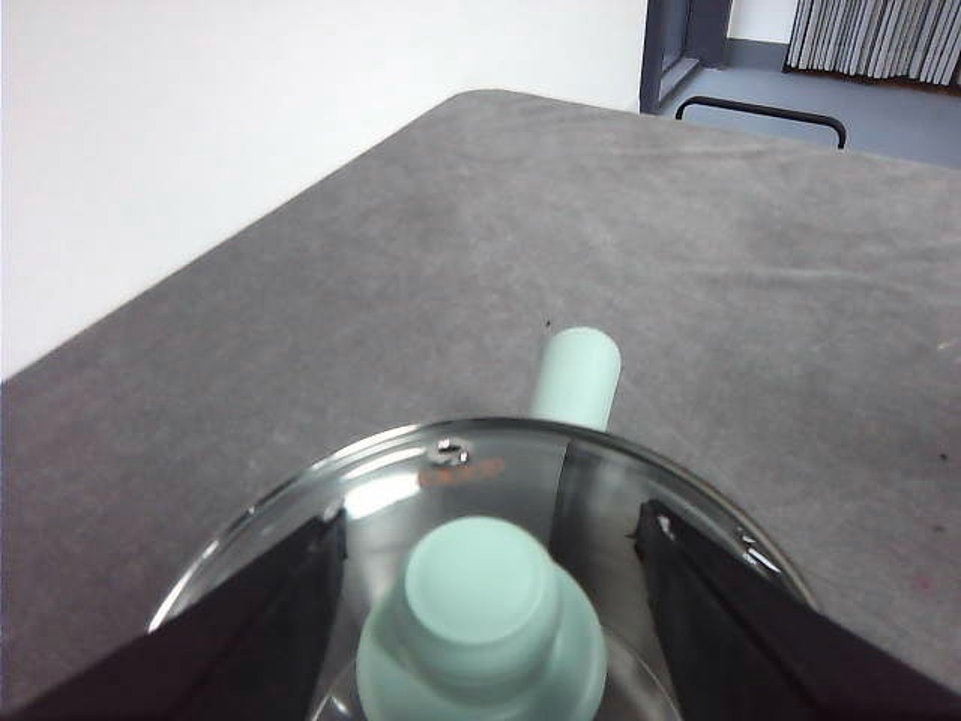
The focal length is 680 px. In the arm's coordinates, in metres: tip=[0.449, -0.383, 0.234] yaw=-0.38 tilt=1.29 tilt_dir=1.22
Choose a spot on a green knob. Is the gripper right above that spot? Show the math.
Green knob: at (481, 601)
Where the gripper would land: (502, 557)
Offset right in the picture ~ -0.004 m
Offset up in the picture ~ -0.008 m
Picture right, in the arm's axes = (cos(yaw), sin(yaw)) = (cos(-0.38), sin(-0.38)) = (0.929, -0.371)
Picture up, in the arm's axes = (-sin(yaw), cos(yaw)) = (0.371, 0.929)
Move = offset right * picture right + offset up * picture up = -0.004 * (0.929, -0.371) + (-0.008) * (0.371, 0.929) = (-0.007, -0.006) m
New position = tip + move = (0.449, -0.383) + (-0.007, -0.006) = (0.442, -0.389) m
Distance to move = sqrt((-0.007)**2 + (-0.006)**2) = 0.009 m
Lined up (within 0.02 m)? 0.009 < 0.02, so yes
